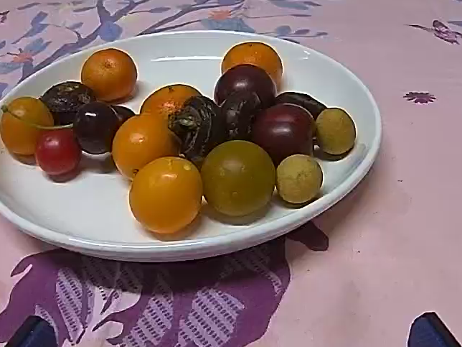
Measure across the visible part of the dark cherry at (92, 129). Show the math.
Real size ≈ 3.2 cm
Opposite edges: (84, 152), (104, 102)
Apparent size = √((104 - 84)² + (152 - 102)²) = 54 px
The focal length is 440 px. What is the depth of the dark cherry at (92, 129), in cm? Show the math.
Distance = focal length × real size / apparent size = 440 × 3.2 / 54 = 26.1 cm
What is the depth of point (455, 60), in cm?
38.9
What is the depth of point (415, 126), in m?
0.297
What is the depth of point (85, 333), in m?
0.185
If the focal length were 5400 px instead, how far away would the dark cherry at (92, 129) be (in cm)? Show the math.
Distance = focal length × real size / apparent size = 5400 × 3.2 / 54 = 320.0 cm
